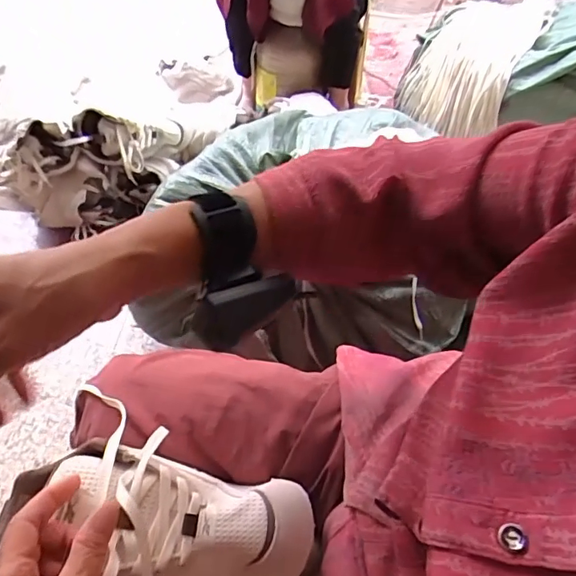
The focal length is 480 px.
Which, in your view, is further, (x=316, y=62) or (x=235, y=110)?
(x=316, y=62)

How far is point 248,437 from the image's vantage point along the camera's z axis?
43.3cm

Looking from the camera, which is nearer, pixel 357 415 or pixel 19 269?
pixel 19 269

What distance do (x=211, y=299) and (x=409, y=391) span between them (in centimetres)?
24.0

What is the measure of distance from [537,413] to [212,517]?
0.826 ft

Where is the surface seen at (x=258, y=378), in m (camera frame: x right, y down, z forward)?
(-0.028, 0.086, 0.459)

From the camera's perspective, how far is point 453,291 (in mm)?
357

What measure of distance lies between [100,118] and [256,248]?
0.833 m

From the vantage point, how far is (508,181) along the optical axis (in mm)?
274

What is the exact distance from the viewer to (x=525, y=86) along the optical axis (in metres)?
1.150

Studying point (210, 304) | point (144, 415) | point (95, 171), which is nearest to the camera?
point (210, 304)

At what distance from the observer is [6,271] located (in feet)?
0.803

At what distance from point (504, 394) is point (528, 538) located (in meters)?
0.071

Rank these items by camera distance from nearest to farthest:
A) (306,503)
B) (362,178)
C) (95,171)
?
(362,178) < (306,503) < (95,171)

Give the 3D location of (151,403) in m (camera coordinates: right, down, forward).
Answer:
(-0.125, 0.106, 0.446)

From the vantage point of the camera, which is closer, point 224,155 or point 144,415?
point 144,415

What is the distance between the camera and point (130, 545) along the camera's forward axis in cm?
34.5

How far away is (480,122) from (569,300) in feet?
3.553

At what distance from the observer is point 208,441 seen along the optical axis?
433 mm

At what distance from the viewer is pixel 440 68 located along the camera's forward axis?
1.248 m

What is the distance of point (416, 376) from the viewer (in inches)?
18.16

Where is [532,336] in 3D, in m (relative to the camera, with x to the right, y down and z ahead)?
(0.133, 0.027, 0.257)

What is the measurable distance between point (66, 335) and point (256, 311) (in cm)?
10.8
